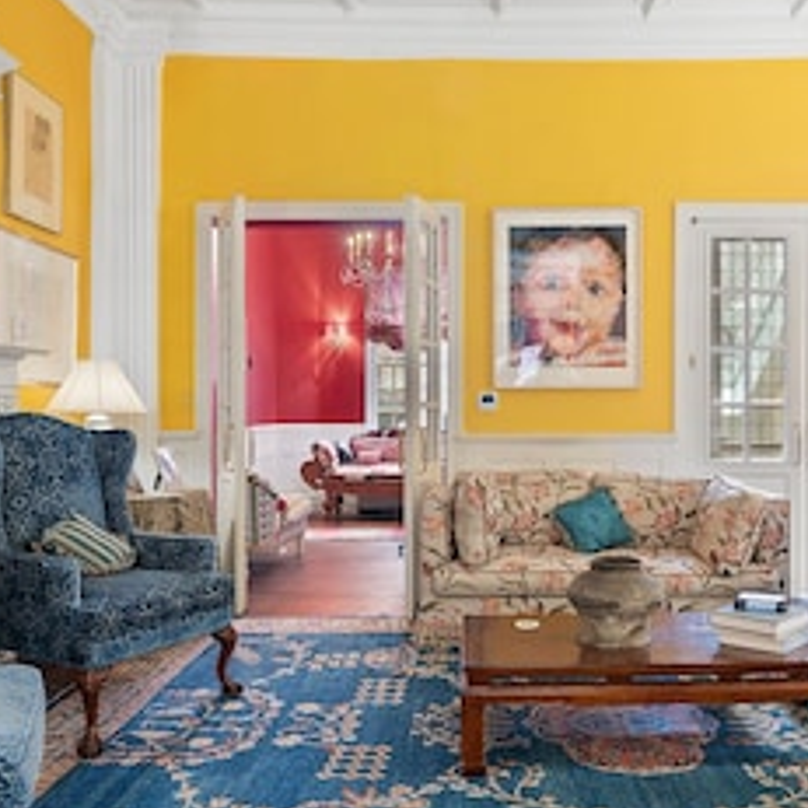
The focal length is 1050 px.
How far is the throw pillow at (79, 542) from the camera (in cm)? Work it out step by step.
Endpoints: (46, 526), (131, 569)
Actual size ≈ 37.0 cm
Apparent size = sqrt((131 - 46)^2 + (569 - 526)^2) = 95 px
Depth = focal length * actual size / apparent size = 1050 * 37.0 / 95 = 408.9 cm
